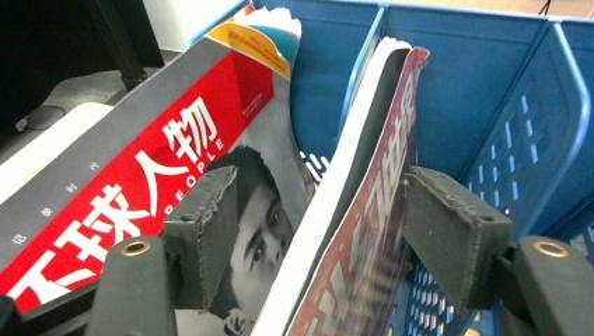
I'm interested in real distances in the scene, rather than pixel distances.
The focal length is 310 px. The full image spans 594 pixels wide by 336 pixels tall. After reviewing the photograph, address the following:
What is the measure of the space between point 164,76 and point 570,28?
195 mm

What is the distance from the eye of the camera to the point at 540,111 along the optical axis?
137 millimetres

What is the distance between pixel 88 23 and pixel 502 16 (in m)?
1.776

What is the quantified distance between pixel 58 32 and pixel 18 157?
4.350ft

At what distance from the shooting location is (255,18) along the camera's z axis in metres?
0.168

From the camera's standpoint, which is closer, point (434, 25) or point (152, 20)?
point (434, 25)

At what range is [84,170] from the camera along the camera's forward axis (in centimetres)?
11.3

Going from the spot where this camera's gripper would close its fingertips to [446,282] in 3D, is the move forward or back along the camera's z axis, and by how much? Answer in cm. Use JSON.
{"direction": "back", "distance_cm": 3.3}

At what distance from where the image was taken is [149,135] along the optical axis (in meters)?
0.134

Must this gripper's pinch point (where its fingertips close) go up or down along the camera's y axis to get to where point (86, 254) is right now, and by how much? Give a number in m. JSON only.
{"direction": "down", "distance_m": 0.026}

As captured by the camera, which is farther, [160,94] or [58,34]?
[58,34]

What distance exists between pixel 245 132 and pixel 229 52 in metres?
0.051

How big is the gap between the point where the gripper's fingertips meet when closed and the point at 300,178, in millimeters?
167

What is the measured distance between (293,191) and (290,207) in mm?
15

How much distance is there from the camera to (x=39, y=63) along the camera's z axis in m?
1.448

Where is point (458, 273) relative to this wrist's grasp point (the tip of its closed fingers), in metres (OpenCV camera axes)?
(0.031, 0.019, -0.039)

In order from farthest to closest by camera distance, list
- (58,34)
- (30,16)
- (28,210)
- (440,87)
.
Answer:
(58,34) → (30,16) → (440,87) → (28,210)

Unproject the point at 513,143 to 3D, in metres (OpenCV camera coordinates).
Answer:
(0.113, -0.013, 0.157)

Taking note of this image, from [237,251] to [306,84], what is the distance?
0.417ft

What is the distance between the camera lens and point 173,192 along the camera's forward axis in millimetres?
151

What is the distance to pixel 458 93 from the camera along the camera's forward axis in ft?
0.617

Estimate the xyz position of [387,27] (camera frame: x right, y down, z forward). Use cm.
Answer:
(5.2, -8.1, 17.3)

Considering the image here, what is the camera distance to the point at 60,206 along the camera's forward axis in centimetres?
10.7

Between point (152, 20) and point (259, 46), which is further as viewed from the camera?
point (152, 20)

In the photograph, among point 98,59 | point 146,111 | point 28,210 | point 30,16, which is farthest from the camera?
point 98,59

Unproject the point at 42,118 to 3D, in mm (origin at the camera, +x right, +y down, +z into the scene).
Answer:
(-1283, -251, 1528)

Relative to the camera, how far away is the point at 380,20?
0.156m
